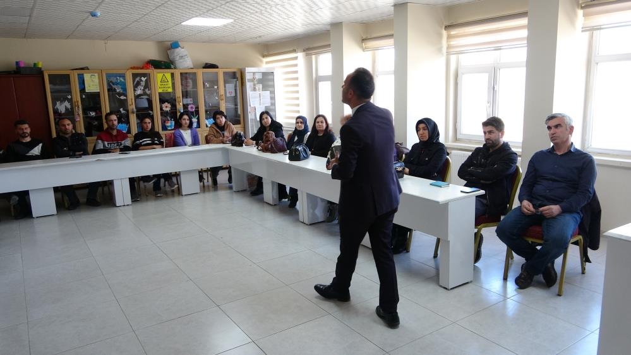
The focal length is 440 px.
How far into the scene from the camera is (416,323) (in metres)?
2.75

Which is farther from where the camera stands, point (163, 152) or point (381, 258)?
point (163, 152)

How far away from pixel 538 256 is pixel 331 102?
15.7ft

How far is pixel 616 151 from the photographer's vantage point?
4270 mm

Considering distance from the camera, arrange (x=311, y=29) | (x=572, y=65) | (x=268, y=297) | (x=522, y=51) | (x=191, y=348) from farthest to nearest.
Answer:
(x=311, y=29), (x=522, y=51), (x=572, y=65), (x=268, y=297), (x=191, y=348)

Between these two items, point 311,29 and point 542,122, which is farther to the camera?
point 311,29

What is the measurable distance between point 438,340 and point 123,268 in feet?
8.82

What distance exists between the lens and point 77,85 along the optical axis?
23.8 ft

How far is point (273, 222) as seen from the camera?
5.02 m

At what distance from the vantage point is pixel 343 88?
2703 mm

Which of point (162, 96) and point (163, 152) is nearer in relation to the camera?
point (163, 152)

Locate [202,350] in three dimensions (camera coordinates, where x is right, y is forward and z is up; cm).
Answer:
(-65, 254, -99)

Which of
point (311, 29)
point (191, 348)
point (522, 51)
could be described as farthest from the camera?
point (311, 29)

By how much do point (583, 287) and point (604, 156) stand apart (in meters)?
1.80

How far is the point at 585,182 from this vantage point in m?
3.10

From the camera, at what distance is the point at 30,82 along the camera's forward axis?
22.9 feet

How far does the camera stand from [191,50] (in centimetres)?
839

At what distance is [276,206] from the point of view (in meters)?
5.69

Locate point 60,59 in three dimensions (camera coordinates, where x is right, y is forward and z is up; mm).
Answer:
(-4194, 7305, 1941)

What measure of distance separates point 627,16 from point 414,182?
2439mm

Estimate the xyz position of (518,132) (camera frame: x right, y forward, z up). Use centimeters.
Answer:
(238, 521, 53)

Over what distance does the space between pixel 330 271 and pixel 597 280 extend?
1978 millimetres

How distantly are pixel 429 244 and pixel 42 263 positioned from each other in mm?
3542
